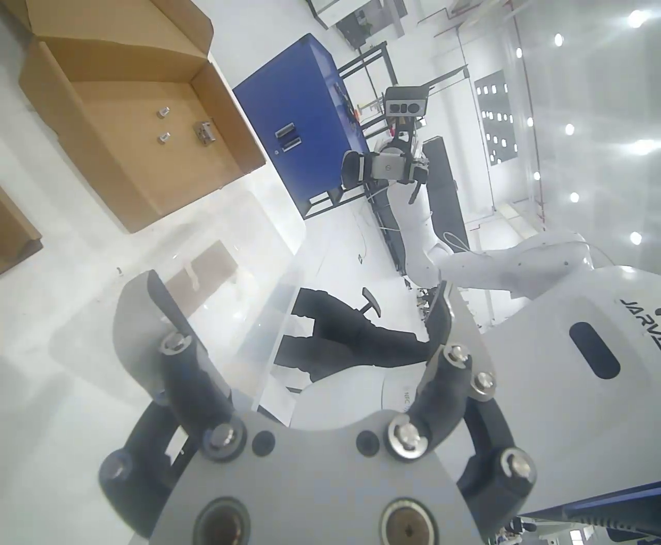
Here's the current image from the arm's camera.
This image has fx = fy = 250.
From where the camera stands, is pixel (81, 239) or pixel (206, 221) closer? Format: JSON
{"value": "pixel (81, 239)"}
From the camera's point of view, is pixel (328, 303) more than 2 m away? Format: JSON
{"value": false}
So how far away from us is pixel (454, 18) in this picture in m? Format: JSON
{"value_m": 4.84}
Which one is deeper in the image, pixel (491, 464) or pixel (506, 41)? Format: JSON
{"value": "pixel (506, 41)"}
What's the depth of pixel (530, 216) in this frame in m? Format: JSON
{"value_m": 5.75}
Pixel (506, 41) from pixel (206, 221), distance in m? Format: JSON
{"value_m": 7.69}
